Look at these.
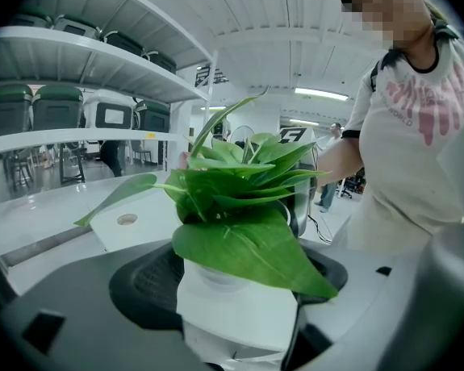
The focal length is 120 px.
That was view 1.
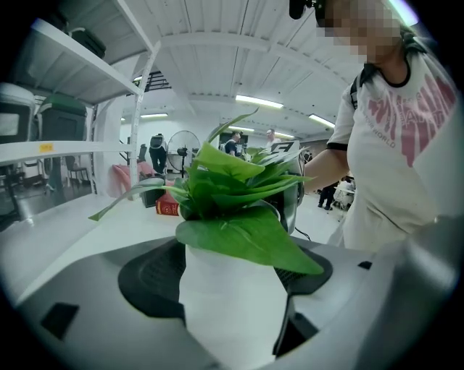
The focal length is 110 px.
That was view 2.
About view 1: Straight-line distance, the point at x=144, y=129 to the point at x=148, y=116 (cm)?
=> 10.3 centimetres.
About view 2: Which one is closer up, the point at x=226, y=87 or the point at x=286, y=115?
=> The point at x=226, y=87.
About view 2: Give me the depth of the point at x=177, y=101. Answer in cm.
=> 319.5 centimetres.
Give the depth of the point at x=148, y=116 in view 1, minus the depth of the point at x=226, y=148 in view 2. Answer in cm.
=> -163.7 centimetres.
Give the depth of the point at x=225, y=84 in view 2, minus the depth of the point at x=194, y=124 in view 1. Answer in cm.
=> -266.6 centimetres.
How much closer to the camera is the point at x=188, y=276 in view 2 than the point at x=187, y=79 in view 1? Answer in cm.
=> 101.6 centimetres.
